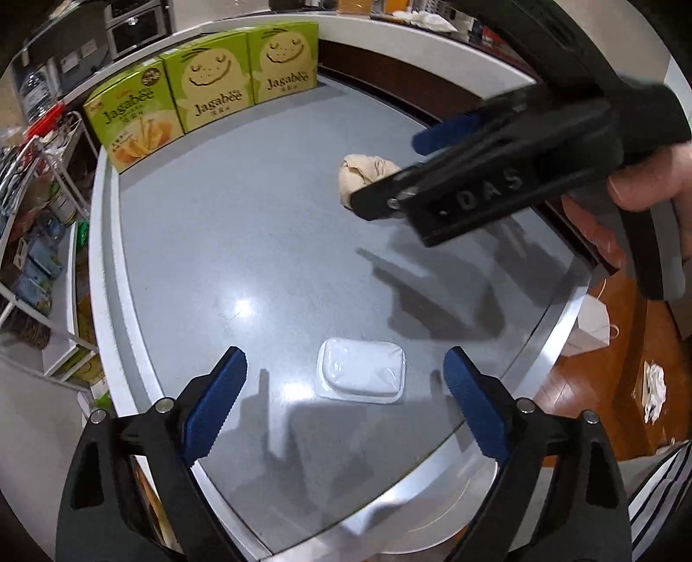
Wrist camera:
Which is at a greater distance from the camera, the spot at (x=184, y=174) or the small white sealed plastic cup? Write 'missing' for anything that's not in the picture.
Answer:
spot at (x=184, y=174)
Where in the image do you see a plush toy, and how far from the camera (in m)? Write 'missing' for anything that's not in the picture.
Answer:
missing
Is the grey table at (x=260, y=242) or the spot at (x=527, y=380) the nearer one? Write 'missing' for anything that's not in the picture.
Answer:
spot at (x=527, y=380)
